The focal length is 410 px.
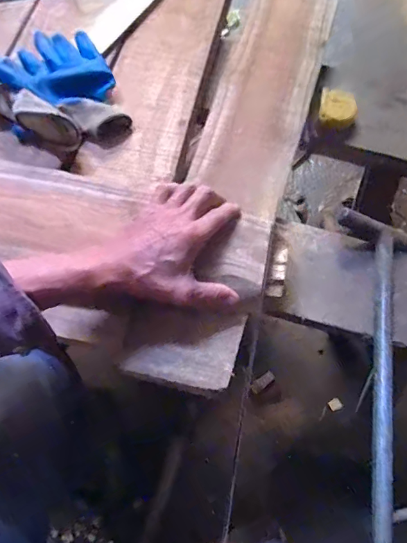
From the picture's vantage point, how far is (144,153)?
57.4 centimetres

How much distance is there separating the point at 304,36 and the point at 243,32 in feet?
0.301

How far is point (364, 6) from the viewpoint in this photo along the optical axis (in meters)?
1.537

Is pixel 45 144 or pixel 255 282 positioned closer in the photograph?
pixel 255 282

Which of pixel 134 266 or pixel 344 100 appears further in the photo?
pixel 344 100

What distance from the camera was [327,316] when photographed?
49.4cm

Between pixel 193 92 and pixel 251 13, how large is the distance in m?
0.181

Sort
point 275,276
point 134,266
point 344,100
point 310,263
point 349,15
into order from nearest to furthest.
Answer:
1. point 134,266
2. point 275,276
3. point 310,263
4. point 344,100
5. point 349,15

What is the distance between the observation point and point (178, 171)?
21.96 inches

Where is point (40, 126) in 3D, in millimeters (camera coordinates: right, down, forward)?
(-187, -162, 524)

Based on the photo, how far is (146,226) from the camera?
44.2cm

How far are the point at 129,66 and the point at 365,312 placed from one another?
476 millimetres

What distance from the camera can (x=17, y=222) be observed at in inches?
19.22

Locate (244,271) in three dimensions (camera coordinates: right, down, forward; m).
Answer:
(0.046, 0.003, 0.446)

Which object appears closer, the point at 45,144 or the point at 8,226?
the point at 8,226

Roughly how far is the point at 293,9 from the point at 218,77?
177 millimetres

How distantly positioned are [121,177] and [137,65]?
0.192 meters

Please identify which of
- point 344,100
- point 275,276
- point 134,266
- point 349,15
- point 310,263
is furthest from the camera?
point 349,15

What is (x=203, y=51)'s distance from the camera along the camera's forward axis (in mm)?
655

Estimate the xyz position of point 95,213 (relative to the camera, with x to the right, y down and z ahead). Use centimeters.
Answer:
(-12.0, -6.1, 48.9)

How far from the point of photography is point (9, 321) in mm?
345

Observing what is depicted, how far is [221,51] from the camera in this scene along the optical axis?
2.178 ft

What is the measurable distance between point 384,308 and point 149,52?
0.493 metres
